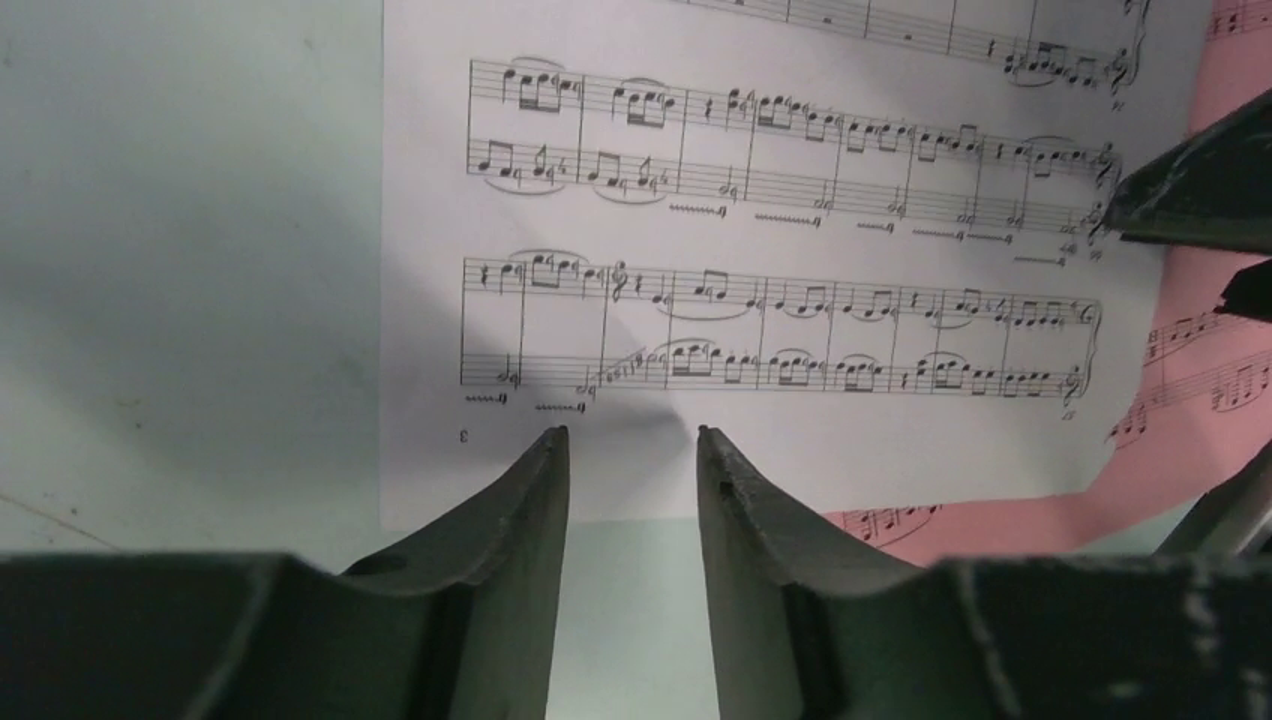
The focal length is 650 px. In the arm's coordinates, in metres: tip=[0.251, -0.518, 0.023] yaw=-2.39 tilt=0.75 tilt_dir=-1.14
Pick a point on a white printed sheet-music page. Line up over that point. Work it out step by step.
White printed sheet-music page: at (752, 225)
Spot straight below the gripper: (624, 433)
Offset right in the image: about 0.032 m
Offset up in the image: about 0.050 m
Image right, in the arm's axes = (cos(yaw), sin(yaw)) = (cos(-2.39), sin(-2.39)) = (-0.731, -0.683)
Image up, in the arm's axes = (-sin(yaw), cos(yaw)) = (0.683, -0.731)
Move = offset right * image right + offset up * image up = 0.032 * (-0.731, -0.683) + 0.050 * (0.683, -0.731) = (0.011, -0.058) m
Goal = tip + move = (0.251, -0.518) + (0.011, -0.058) = (0.262, -0.576) m
Length of the move = sqrt(0.011^2 + (-0.058)^2) = 0.059 m
Lined up to begin with (within 0.02 m)? 0.059 >= 0.02, so no
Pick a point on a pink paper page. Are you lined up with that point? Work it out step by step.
Pink paper page: at (1202, 428)
Spot straight below the gripper: (624, 433)
Offset right in the image: about 0.198 m
Offset up in the image: about -0.014 m
Image right, in the arm's axes = (cos(yaw), sin(yaw)) = (cos(-2.39), sin(-2.39)) = (-0.731, -0.683)
Image up, in the arm's axes = (-sin(yaw), cos(yaw)) = (0.683, -0.731)
Move = offset right * image right + offset up * image up = 0.198 * (-0.731, -0.683) + (-0.014) * (0.683, -0.731) = (-0.154, -0.125) m
Goal = tip + move = (0.251, -0.518) + (-0.154, -0.125) = (0.097, -0.643) m
Length of the move = sqrt((-0.154)^2 + (-0.125)^2) = 0.198 m
Lined up (within 0.02 m)? 0.198 >= 0.02, so no
